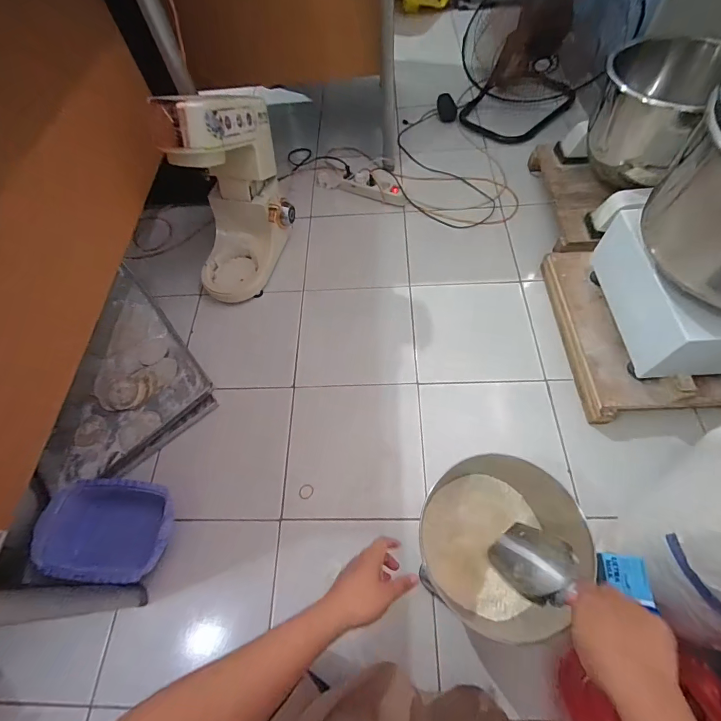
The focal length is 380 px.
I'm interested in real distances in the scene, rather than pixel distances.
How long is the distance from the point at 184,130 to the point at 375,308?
0.541m

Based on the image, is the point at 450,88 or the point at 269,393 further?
the point at 450,88

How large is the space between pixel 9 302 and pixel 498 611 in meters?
0.832

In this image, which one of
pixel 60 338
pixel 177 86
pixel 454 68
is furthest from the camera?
pixel 454 68

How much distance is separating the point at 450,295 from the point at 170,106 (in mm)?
697

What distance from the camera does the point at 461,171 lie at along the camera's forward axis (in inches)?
50.15

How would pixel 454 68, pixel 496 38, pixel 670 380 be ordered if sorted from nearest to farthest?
pixel 670 380, pixel 496 38, pixel 454 68

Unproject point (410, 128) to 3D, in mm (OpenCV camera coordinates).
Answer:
(189, -872, 1415)

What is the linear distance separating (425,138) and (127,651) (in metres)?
1.656

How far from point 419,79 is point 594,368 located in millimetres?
1410

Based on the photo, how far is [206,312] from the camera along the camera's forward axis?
1.048 m

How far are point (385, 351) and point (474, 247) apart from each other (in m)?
0.471

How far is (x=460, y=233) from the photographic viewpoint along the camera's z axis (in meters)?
1.154

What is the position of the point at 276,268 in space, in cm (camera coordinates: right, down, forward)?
(-24.6, -26.8, 109.6)

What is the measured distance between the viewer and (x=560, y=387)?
3.008 ft

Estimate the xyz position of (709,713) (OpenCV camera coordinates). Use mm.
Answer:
(485, 491, 523)

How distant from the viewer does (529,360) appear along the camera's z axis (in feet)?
2.880

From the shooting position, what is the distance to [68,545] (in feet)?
2.396

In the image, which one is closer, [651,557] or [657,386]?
[651,557]

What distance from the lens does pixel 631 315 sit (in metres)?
0.789

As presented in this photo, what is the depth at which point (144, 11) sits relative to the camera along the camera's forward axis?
84.7cm

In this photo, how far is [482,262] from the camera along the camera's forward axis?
109.5 cm

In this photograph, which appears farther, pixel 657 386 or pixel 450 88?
pixel 450 88
